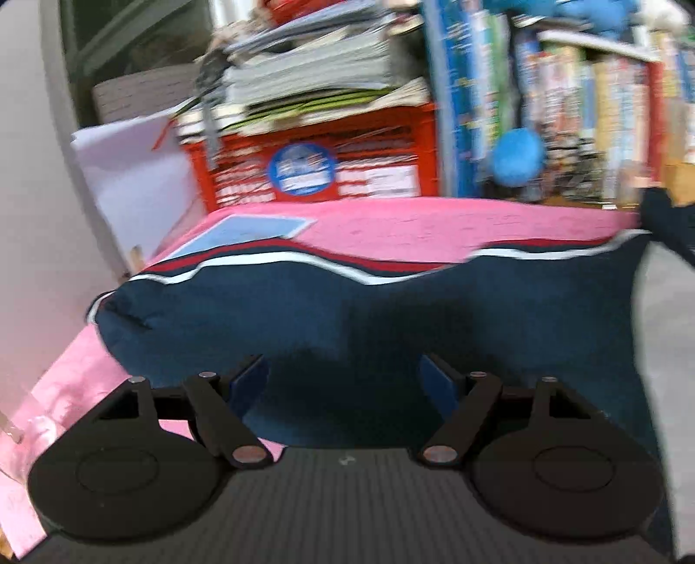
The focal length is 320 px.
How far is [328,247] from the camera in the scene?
0.323 meters

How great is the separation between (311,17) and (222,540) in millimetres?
416

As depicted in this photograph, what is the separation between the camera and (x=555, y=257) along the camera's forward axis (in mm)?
229

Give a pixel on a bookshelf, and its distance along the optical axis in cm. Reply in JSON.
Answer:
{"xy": [587, 109], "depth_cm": 30.3}

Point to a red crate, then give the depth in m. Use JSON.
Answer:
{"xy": [312, 169], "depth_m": 0.405}

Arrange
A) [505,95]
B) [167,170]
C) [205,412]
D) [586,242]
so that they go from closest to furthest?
[205,412]
[586,242]
[505,95]
[167,170]

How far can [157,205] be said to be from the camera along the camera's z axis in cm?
39.4

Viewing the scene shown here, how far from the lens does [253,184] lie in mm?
441

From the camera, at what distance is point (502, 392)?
0.086m

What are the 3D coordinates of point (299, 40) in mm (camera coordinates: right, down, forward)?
(-58, -285, 302)

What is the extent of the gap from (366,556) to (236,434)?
42 mm

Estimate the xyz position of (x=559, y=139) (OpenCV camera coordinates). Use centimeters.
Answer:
(27.8, -19.0, 33.2)

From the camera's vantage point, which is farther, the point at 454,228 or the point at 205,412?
the point at 454,228

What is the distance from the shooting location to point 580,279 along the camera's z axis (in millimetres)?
201

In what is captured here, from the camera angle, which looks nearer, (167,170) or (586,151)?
(586,151)

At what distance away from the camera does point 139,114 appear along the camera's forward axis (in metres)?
0.346

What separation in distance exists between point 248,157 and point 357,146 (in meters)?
0.156

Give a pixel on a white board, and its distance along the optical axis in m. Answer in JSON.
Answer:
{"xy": [130, 181], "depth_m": 0.346}

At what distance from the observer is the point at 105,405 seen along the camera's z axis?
0.224ft

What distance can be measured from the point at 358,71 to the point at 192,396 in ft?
1.004

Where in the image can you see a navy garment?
(348, 312)
